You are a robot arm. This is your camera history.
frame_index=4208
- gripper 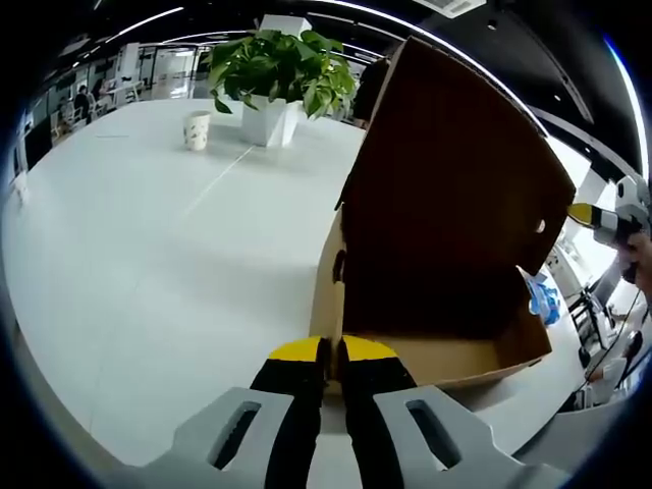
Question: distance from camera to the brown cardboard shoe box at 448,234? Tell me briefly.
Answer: Roughly 0.203 m from the viewpoint.

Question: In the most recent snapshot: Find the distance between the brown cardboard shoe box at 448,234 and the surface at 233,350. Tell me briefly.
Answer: approx 0.237 m

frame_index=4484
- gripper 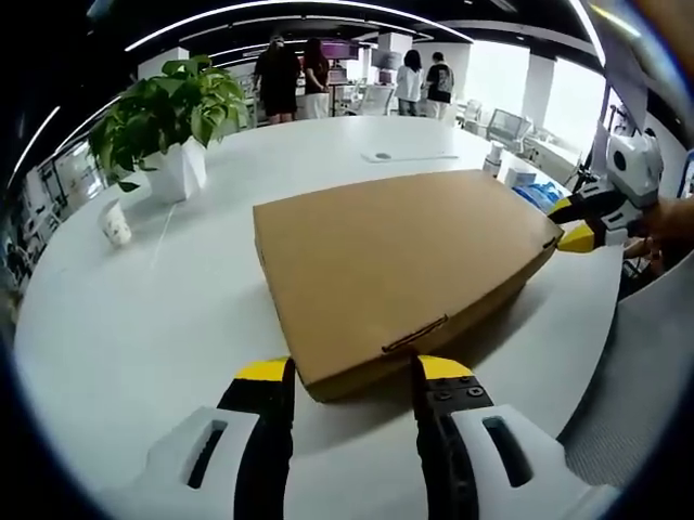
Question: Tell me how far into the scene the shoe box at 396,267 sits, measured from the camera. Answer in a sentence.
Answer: I'd estimate 0.133 m.

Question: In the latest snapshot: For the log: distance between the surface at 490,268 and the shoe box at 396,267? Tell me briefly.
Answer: Close to 0.066 m.

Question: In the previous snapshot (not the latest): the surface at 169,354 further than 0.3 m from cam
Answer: no

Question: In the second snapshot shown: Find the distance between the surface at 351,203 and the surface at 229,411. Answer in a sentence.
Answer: It comes to 0.162 m.

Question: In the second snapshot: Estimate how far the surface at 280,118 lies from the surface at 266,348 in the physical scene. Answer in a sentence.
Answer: It's about 2.836 m.

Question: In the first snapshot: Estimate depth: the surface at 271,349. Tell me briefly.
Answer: Maybe 0.171 m.

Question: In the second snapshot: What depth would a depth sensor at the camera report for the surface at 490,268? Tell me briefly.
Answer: 0.134 m or so.

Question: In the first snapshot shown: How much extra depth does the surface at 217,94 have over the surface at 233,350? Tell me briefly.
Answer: Approximately 0.213 m.

